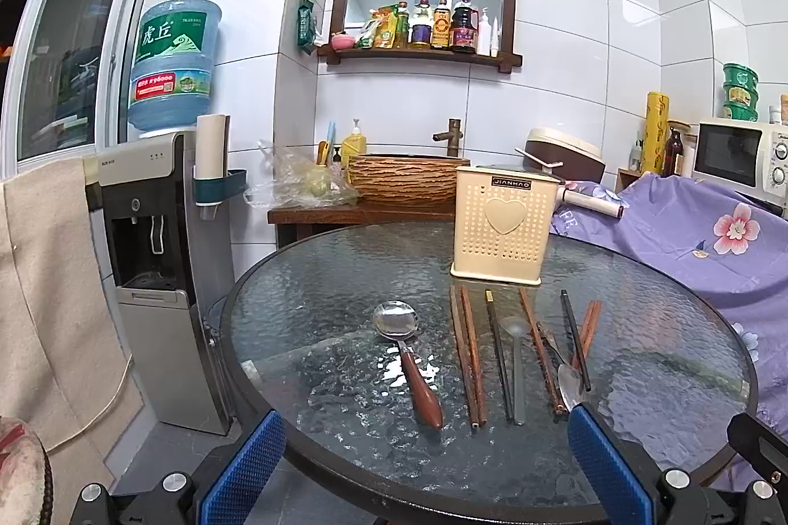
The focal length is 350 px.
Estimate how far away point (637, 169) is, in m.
1.221
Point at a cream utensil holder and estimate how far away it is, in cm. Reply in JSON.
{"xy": [503, 209], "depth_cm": 45.2}
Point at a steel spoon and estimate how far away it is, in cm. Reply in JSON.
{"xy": [395, 320], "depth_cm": 34.3}
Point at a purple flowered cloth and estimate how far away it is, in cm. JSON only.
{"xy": [719, 256], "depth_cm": 68.5}
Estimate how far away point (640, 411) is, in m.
0.255
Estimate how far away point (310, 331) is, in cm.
34.5
